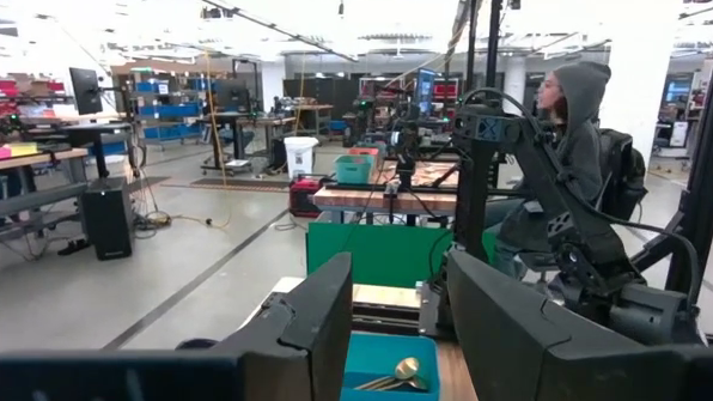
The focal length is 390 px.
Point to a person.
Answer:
(571, 164)

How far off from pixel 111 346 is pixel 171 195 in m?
3.33

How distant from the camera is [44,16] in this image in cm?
454.6

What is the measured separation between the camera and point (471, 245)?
2.171ft

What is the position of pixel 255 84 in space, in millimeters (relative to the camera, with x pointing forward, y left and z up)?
(5551, 1433, 1648)

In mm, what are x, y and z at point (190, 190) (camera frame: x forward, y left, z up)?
(5356, 2263, 130)

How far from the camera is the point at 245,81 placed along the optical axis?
5.53m

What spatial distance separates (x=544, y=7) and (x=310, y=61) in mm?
3046

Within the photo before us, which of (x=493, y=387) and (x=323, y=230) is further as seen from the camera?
(x=323, y=230)

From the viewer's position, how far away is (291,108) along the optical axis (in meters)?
5.61

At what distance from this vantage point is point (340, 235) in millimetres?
1812

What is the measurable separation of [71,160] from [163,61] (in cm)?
253.9

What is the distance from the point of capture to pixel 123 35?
508.2 centimetres

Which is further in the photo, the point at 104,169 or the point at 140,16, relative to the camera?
the point at 140,16

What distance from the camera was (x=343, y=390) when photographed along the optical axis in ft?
1.67

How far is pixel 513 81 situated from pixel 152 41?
4779 mm

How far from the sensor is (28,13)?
4471 mm

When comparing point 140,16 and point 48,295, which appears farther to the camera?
point 140,16
